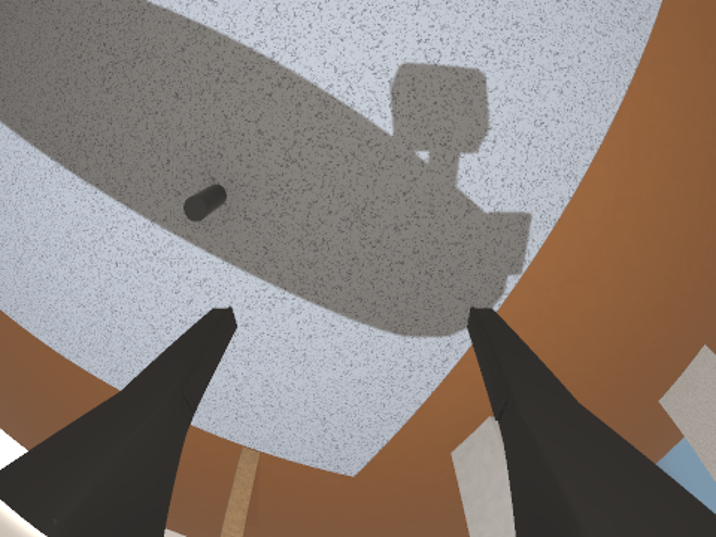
How far forward is the cap located at x=205, y=202, measured from the fingertips along where the gripper points (meters)? Answer: 0.08
How far forward is point x=491, y=24, measured from the fingertips along where the gripper points (meters)? Answer: 0.12
How far forward is point x=460, y=234, measured from the fingertips along where the gripper points (meters)? Answer: 0.12
How far forward is point x=490, y=87, measured from the fingertips along where the gripper points (meters)? Answer: 0.12
Looking at this wrist-camera photo, should the end effector go up or down to be pointed right at point x=491, y=24? Answer: up
